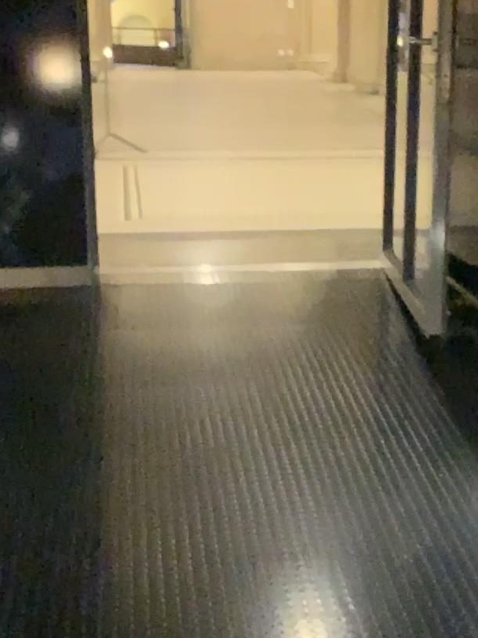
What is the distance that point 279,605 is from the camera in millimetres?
2878

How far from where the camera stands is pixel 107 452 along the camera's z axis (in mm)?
3742

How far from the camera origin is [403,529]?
3.25 meters

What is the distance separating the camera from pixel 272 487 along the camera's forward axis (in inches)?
137

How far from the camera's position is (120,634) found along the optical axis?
9.10ft

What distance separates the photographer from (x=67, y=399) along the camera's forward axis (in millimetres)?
4181
